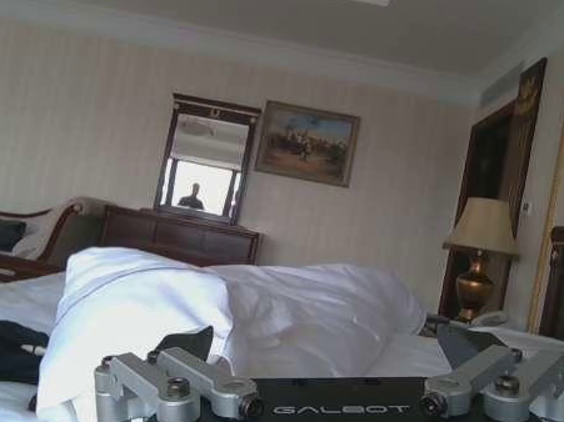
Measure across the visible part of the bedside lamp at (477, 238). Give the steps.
Actual span ≈ 57.2 cm
Endpoints: (470, 197), (489, 296)
Span in the image = √((489 − 470)² + (296 − 197)²) = 101 px
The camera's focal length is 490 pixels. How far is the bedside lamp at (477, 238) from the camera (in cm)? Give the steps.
Distance = focal length × actual span / span in the image = 490 × 57.2 / 101 = 277.5 cm
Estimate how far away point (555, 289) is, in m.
2.288
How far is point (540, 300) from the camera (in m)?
2.510
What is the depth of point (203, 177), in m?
4.096
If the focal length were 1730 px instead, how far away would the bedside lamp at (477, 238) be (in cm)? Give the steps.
Distance = focal length × actual span / span in the image = 1730 × 57.2 / 101 = 979.8 cm
